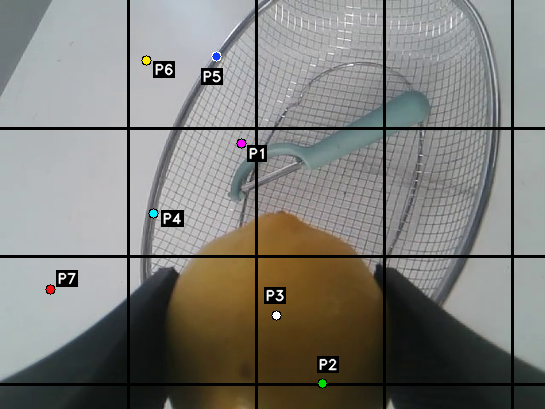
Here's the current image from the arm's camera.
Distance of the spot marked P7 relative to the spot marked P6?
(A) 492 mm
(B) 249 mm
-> B
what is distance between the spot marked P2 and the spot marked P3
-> 16 mm.
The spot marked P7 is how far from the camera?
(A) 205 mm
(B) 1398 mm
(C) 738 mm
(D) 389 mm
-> D
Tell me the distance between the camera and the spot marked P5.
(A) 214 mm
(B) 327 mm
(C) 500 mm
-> B
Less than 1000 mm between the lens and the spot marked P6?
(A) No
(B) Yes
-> B
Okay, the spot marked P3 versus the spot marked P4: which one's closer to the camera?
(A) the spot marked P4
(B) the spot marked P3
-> B
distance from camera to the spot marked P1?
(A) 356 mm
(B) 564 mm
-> A
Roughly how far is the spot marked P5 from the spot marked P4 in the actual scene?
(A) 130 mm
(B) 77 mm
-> A
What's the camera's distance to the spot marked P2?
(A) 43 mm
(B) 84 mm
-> B
